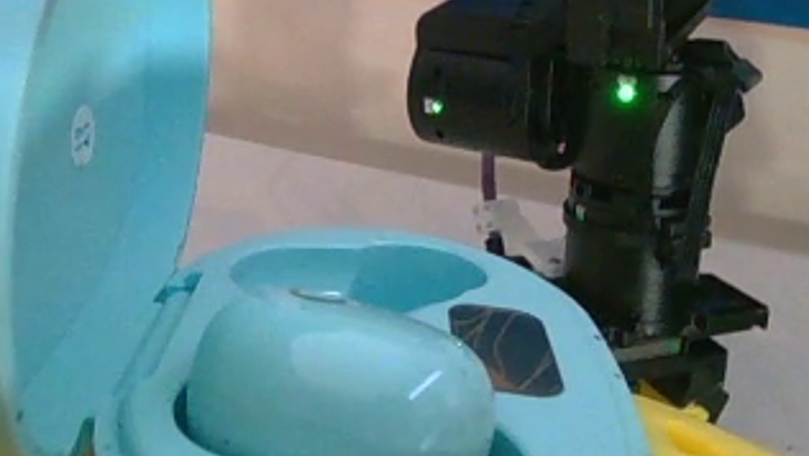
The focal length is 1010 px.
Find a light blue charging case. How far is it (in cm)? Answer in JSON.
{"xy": [39, 316], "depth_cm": 7.4}
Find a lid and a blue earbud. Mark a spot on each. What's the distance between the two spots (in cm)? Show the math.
Lid: pixel (67, 131), depth ≈ 8.0 cm
Blue earbud: pixel (341, 393), depth ≈ 6.4 cm
Difference across the image ≈ 2.7 cm
Depth difference = 8.0 - 6.4 = 1.6 cm
Total distance = sqrt(difference across the image^2 + depth difference^2) = sqrt(2.7^2 + 1.6^2) = 3.1 cm
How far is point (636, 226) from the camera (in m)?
0.401
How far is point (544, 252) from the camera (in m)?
0.480
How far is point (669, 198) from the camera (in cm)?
40.1
